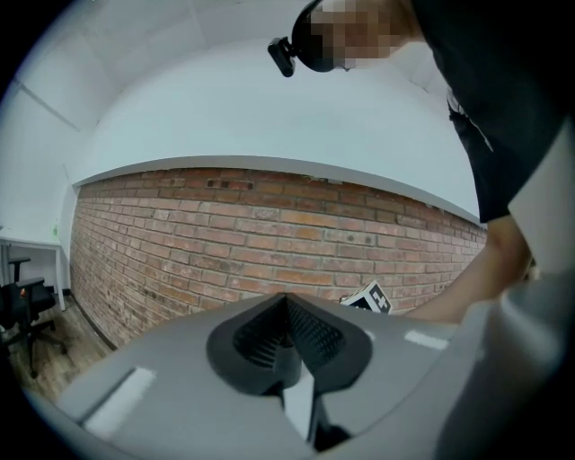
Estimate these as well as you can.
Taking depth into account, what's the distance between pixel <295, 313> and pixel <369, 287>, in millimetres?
172 millimetres.
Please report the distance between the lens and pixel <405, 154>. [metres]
0.434 metres.
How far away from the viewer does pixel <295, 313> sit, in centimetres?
9.2 centimetres.
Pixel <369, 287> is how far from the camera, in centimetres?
19.6 centimetres.
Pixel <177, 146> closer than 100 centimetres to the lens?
Yes.
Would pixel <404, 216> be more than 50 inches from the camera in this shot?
No.
